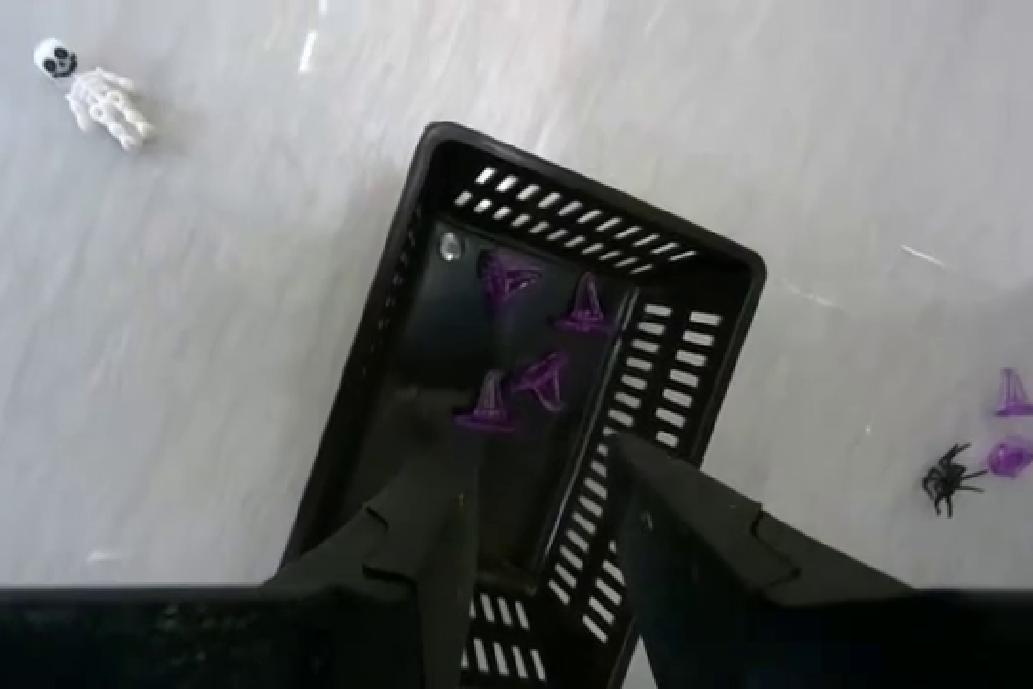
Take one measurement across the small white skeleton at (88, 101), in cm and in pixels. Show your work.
Actual span ≈ 1.7 cm
Opposite edges: (77, 121), (105, 71)
Apparent span = √((105 − 77)² + (121 − 71)²) = 57 px
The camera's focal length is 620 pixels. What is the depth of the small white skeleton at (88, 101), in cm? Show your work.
Depth = focal length × actual span / apparent span = 620 × 1.7 / 57 = 18.5 cm
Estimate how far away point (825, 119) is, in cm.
24.9
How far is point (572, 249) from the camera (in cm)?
21.9
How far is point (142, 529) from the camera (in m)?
0.207
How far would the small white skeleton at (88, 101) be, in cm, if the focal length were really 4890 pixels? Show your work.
Depth = focal length × actual span / apparent span = 4890 × 1.7 / 57 = 145.8 cm
